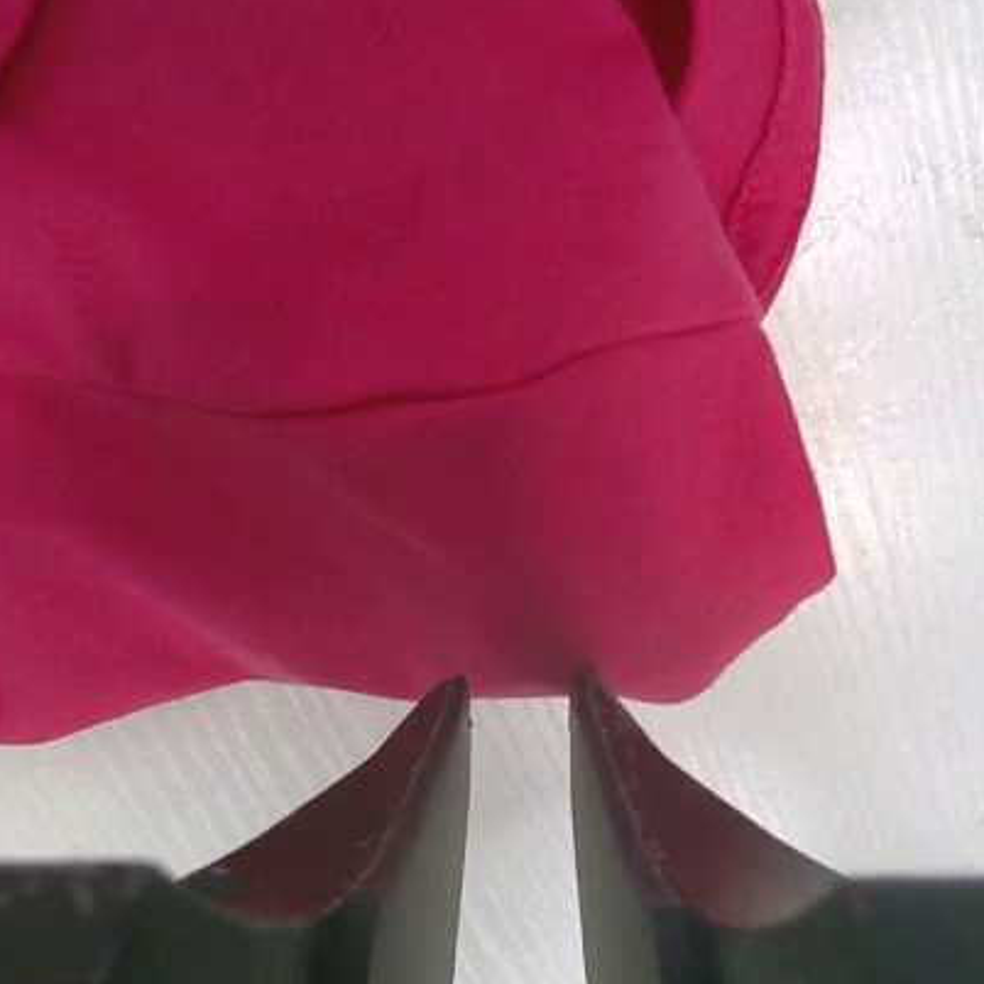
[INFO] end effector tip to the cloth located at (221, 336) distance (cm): 7
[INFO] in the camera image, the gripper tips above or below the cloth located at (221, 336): below
